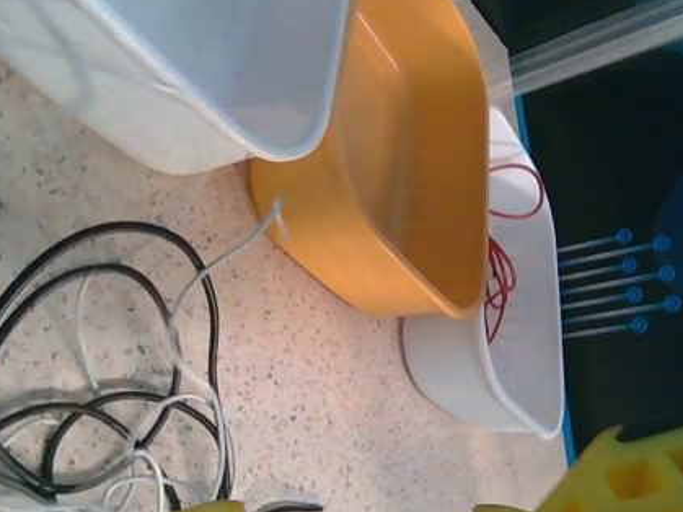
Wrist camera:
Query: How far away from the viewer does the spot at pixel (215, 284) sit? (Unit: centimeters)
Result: 29.2 cm
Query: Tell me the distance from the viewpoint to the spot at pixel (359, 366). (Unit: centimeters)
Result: 37.6 cm
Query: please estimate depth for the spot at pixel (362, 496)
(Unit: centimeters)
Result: 34.8 cm
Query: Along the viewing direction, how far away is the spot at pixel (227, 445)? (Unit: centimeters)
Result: 27.3 cm
